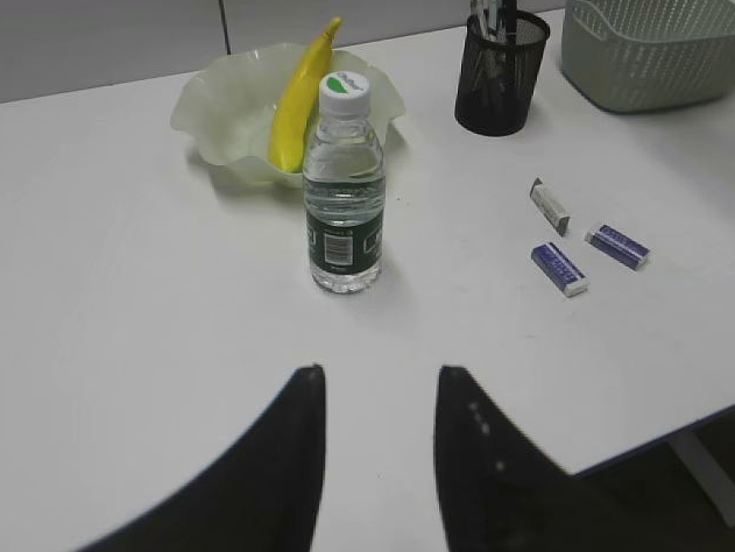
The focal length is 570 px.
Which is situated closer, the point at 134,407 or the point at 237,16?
the point at 134,407

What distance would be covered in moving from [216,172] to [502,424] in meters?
0.500

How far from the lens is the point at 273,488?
7.6 centimetres

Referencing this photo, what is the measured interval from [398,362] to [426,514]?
10.4 centimetres

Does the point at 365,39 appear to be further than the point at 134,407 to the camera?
Yes

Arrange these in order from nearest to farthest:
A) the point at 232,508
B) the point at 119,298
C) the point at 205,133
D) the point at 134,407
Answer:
1. the point at 232,508
2. the point at 134,407
3. the point at 119,298
4. the point at 205,133

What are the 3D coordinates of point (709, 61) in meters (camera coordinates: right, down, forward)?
(0.358, -0.225, 0.595)

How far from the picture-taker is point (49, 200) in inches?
20.31

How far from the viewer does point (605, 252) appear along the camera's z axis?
494mm

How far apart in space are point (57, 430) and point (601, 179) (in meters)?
0.504

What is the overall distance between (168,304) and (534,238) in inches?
12.24

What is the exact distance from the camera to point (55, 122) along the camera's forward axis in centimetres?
59.3

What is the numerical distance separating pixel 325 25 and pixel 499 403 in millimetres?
514

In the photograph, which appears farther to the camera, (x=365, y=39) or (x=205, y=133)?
(x=365, y=39)

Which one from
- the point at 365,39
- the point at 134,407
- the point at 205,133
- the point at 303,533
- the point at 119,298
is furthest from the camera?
the point at 365,39

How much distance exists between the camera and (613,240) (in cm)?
48.9

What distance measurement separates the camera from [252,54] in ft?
1.939

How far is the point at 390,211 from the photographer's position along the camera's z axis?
52.0 cm

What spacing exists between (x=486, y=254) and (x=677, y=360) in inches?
6.36

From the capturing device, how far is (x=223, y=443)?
37.4 centimetres

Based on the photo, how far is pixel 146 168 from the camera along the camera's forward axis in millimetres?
550

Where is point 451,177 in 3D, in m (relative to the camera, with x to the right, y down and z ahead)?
(0.082, -0.096, 0.555)

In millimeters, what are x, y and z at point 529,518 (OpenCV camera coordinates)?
(19, 28, 69)
